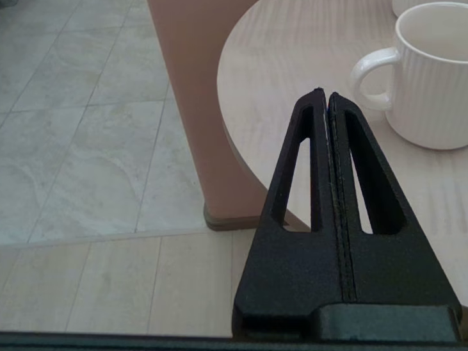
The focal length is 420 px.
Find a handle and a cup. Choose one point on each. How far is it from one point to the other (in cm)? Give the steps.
Handle: pixel (383, 57), depth ≈ 31.8 cm
Cup: pixel (435, 63), depth ≈ 29.0 cm
Difference across the image ≈ 3.1 cm
Depth difference = 31.8 - 29.0 = 2.8 cm
Distance = √(difference across the image² + depth difference²) = √(3.1² + 2.8²) = 4.2 cm
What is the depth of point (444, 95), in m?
0.305
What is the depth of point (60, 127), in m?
1.328
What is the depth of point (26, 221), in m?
1.107
